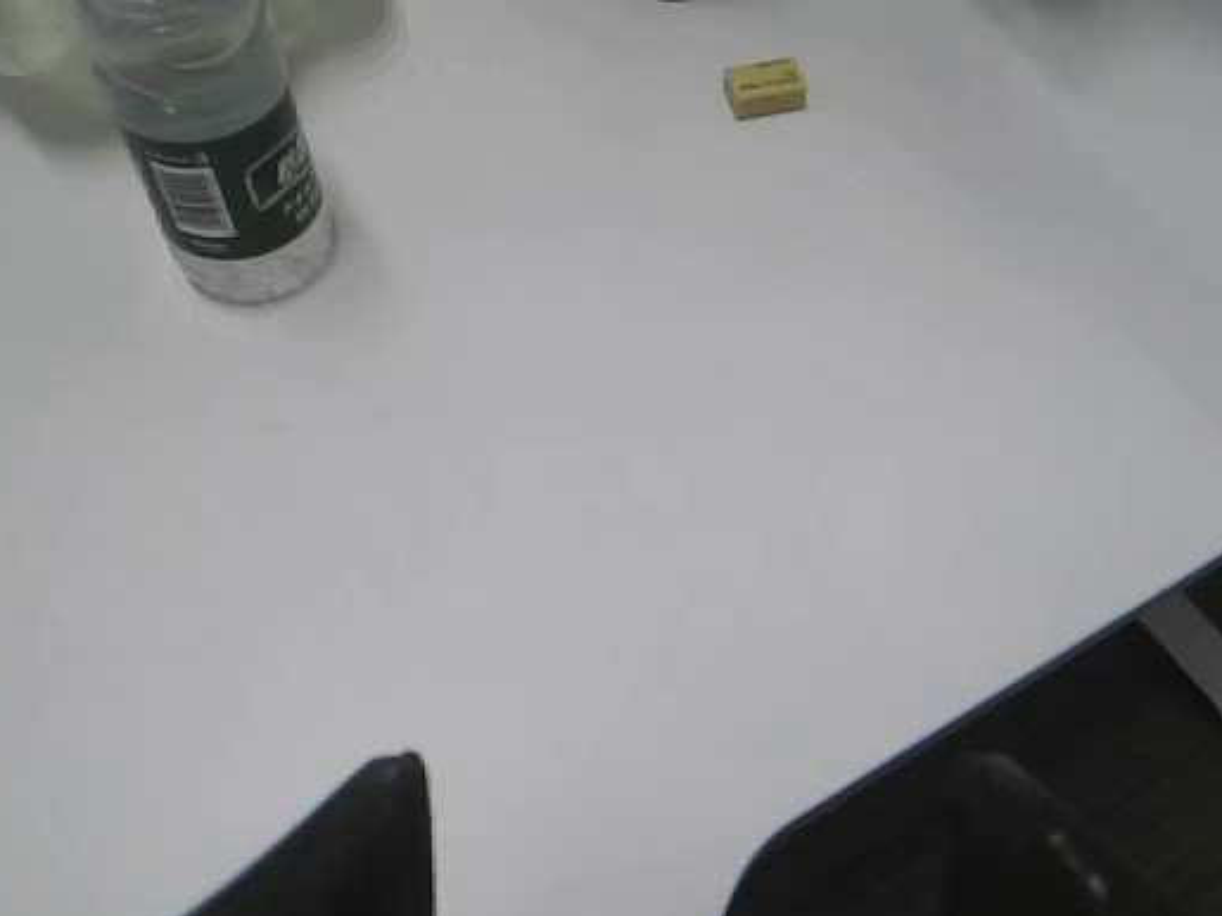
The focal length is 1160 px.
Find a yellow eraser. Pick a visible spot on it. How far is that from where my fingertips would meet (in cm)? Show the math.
Where the fingertips would meet: at (683, 870), depth ≈ 12.0 cm
Yellow eraser: at (760, 88), depth ≈ 49.4 cm
Forward = object depth - fingertip depth = 49.4 - 12.0 = 37.4 cm
Right of the fingertips ≈ 4.1 cm
Down from the fingertips ≈ -21.9 cm
Distance = √(forward² + right² + down²) = √(37.4² + 4.1² + (-21.9)²) = 43.5 cm
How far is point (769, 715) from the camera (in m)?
0.351
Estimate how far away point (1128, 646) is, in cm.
110.2
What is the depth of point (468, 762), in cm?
34.1
